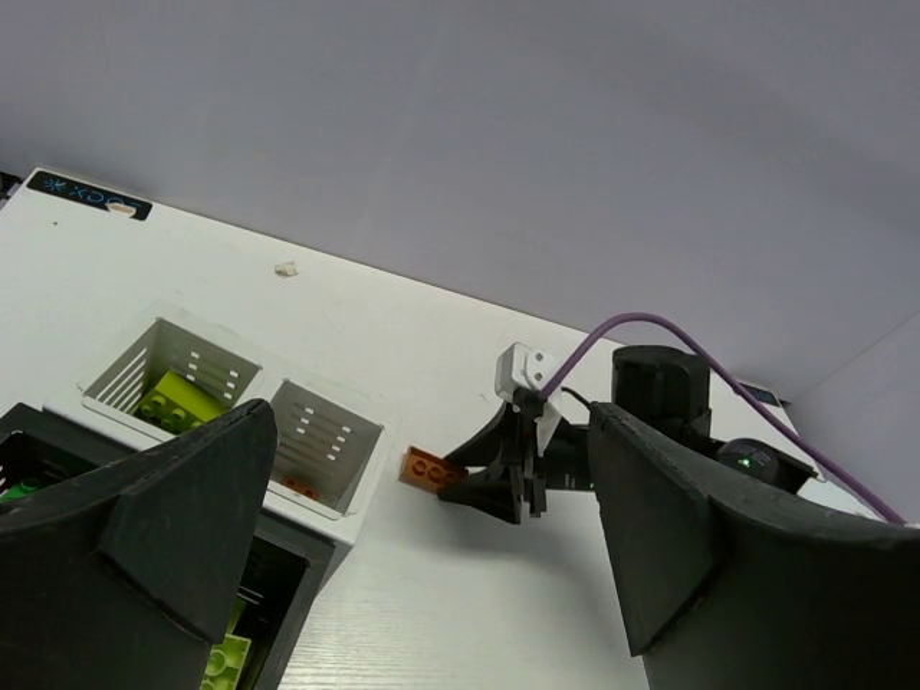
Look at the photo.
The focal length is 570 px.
Moving straight along its axis, the tool tip reaches the level of the black container @ (49, 449) after 0.063 meters.
To be in line with the black container @ (49, 449), the fingertips should slide 0.205 meters left.
